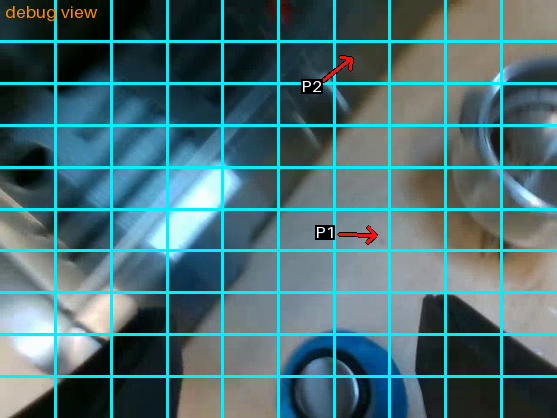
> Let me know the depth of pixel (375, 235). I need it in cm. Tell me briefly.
Approximately 23.5 cm.
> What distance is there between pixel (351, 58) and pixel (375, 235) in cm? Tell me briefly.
~7.6 cm
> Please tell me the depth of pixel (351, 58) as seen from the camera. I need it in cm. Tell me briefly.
21.0 cm from the camera.
